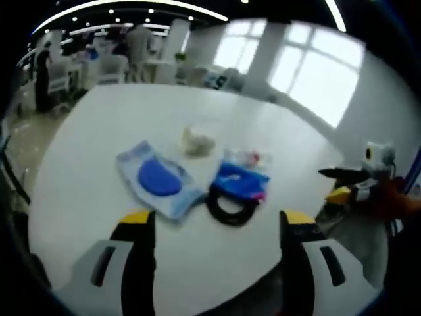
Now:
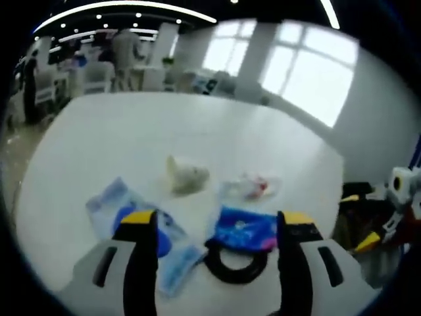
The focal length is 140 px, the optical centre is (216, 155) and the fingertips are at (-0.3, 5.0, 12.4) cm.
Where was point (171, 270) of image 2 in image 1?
[180, 203]
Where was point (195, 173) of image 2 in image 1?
[204, 140]
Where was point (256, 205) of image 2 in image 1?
[250, 169]
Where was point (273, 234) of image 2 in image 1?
[262, 190]
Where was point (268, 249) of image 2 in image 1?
[255, 200]
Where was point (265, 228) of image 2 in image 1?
[255, 184]
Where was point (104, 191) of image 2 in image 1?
[132, 148]
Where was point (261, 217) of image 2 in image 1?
[253, 175]
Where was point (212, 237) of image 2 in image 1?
[213, 182]
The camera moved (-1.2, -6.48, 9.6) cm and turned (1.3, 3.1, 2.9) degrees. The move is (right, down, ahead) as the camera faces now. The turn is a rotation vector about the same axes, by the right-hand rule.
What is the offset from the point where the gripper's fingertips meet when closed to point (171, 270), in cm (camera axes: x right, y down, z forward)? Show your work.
Same point in image 1: (180, 203)
Lens distortion: too large to triangulate
Estimated depth ≈ 14.0 cm
Right of the camera ≈ -6.3 cm
Down from the camera ≈ 16.2 cm
Offset = (right, down, depth) - fingertips = (-6.3, 16.2, 14.0) - (-0.3, 5.0, 12.4) = (-6.0, 11.2, 1.6) cm
Between the fingers? no
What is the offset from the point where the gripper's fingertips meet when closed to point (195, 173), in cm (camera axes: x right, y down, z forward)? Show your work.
Same point in image 1: (204, 140)
Lens distortion: small
With the camera's turn undone = (204, 140) rotated by (-1.3, -3.1, -2.9) degrees = (196, 144)
Shift in y = 144 - 173 = -29 px
Pixels from centre = 144 - 155 = -11 px
Depth = (focal length × move down - pixels from centre × move ahead) / shift = (140 × (-6.48) - (-11) × 9.6) / (-29) = (-907.2 - (-105.6)) / (-29) = -801.6 / (-29) = 27.6 cm
Right of the camera ≈ -4.1 cm
Down from the camera ≈ 3.7 cm
Offset = (right, down, depth) - fingertips = (-4.1, 3.7, 27.6) - (-0.3, 5.0, 12.4) = (-3.8, -1.3, 15.2) cm
Between the fingers? no
